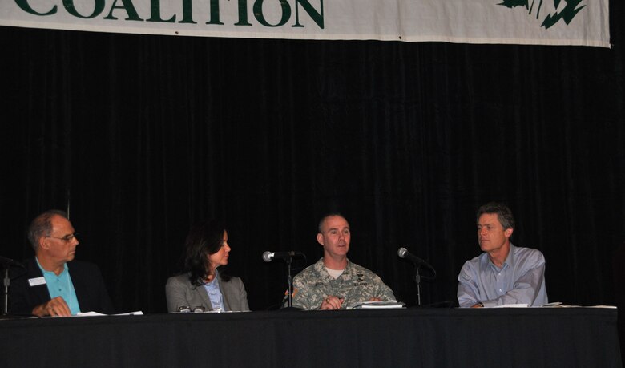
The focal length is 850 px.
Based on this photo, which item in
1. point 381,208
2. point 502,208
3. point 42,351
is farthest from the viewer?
point 381,208

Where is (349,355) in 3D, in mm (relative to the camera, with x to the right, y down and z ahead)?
(147, 676, 3352)

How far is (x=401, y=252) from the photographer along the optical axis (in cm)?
402

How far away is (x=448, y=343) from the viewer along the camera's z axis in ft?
11.2

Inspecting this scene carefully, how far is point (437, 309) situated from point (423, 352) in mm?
178

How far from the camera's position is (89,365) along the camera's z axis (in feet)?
10.3

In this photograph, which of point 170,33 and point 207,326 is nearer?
point 207,326

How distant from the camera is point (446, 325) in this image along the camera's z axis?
11.2 ft

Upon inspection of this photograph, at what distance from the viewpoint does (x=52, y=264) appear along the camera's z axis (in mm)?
4375

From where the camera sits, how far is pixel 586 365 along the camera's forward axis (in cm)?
352

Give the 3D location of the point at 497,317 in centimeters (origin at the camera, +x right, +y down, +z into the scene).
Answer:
(75, 54, 345)

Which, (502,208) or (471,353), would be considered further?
(502,208)

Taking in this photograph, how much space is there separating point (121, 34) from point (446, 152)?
2349 millimetres

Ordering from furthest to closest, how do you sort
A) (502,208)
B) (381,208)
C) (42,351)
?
(381,208), (502,208), (42,351)

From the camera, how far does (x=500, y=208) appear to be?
16.1 ft

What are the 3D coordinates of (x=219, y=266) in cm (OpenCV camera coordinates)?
(-55, 49, 505)

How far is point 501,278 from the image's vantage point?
4.82 meters

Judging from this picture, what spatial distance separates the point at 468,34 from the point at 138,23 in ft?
7.32

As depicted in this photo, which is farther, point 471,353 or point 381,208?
point 381,208

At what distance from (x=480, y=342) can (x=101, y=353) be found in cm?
148

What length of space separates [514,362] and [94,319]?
5.44 feet

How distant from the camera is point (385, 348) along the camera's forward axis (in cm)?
338

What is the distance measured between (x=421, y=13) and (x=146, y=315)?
3.37m
